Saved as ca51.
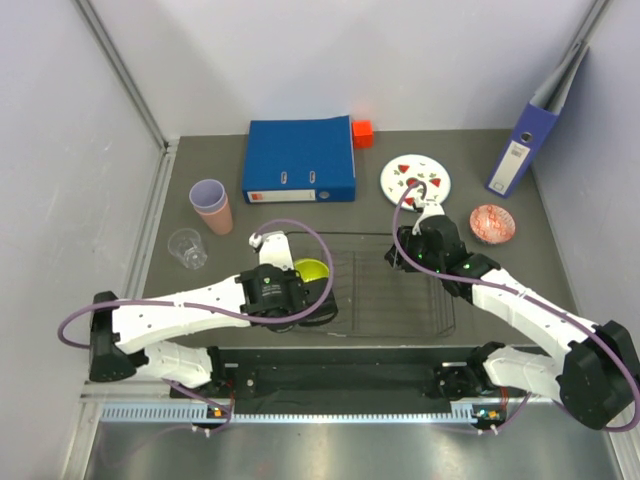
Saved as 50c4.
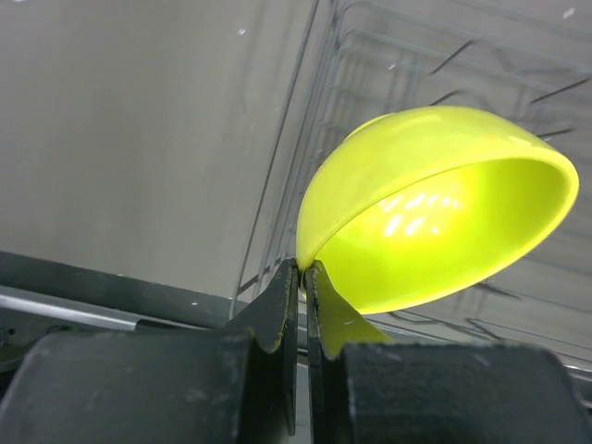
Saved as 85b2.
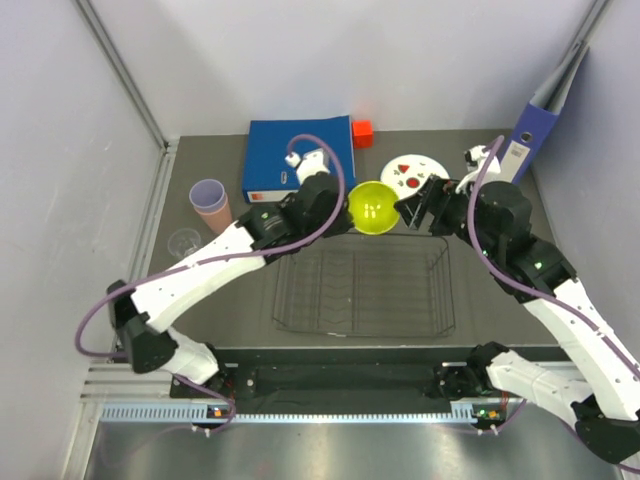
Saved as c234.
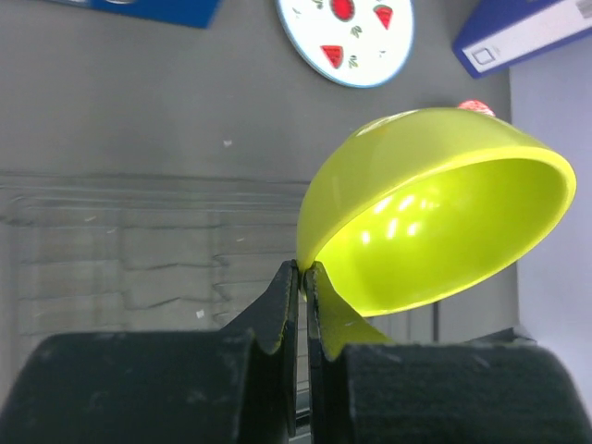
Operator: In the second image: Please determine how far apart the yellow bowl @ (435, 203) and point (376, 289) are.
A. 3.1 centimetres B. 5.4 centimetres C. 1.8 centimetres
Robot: B.
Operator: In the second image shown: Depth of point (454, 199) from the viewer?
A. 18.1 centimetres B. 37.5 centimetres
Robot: A.
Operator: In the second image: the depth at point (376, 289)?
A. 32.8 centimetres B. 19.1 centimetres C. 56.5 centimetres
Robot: B.
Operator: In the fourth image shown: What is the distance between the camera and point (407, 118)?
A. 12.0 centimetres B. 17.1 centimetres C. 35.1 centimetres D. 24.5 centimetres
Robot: A.
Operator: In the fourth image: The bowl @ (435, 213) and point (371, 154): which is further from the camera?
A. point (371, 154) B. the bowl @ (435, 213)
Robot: B.
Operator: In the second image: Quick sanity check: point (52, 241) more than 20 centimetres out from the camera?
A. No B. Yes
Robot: B.
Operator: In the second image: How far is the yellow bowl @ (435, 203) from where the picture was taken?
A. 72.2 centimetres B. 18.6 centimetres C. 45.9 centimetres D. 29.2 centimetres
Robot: B.
